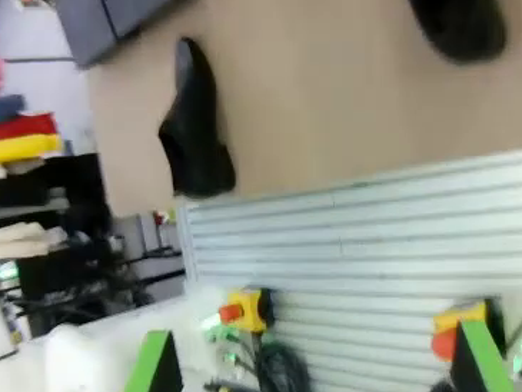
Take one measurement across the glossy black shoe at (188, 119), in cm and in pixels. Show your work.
True size ≈ 9.1 cm
Edge pixels: (162, 125), (217, 113)
Size in the image = sqrt((217 - 162)^2 + (125 - 113)^2) = 56 px
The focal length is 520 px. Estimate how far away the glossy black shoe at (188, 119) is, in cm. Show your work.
Depth = focal length * true size / size in the image = 520 * 9.1 / 56 = 84.5 cm
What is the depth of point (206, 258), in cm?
117.9
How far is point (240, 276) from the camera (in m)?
1.102
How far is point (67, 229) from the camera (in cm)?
337.5
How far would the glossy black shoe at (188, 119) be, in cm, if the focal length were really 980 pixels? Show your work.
Depth = focal length * true size / size in the image = 980 * 9.1 / 56 = 159.2 cm
